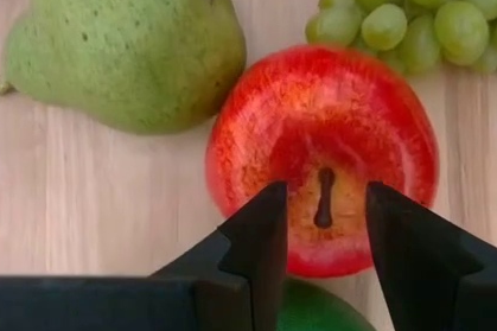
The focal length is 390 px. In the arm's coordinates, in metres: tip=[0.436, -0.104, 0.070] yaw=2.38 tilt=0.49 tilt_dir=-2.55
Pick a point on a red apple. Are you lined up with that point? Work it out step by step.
Red apple: pixel (322, 157)
Where the gripper would land: (325, 203)
Gap right in the image ≈ -0.002 m
Gap up in the image ≈ 0.013 m
Image right, in the arm's axes = (cos(yaw), sin(yaw)) = (cos(2.38), sin(2.38)) = (-0.724, 0.690)
Image up, in the arm's axes = (-sin(yaw), cos(yaw)) = (-0.690, -0.724)
Move = gap right × image right + gap up × image up = -0.002 × (-0.724, 0.690) + 0.013 × (-0.690, -0.724) = (-0.008, -0.011) m
Target = tip + move = (0.436, -0.104) + (-0.008, -0.011) = (0.428, -0.115) m
Distance to move = √((-0.008)² + (-0.011)²) = 0.014 m
Lined up (within 0.02 m)? 0.014 < 0.02, so yes
